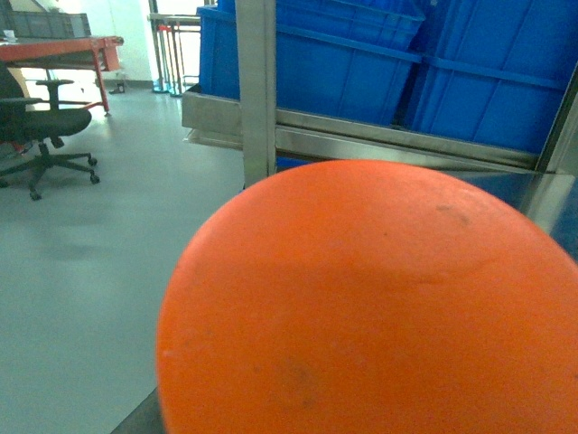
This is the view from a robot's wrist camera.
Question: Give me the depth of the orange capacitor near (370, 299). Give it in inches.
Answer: Estimated at 2.6in.

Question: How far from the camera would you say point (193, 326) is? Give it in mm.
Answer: It's roughly 65mm from the lens.

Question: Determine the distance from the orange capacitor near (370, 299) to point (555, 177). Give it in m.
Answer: Approximately 0.848m.

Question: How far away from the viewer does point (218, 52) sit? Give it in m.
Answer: Estimated at 0.737m.

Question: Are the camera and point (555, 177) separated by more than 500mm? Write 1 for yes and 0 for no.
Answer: 1

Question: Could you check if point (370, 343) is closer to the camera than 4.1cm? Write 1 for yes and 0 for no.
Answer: 0

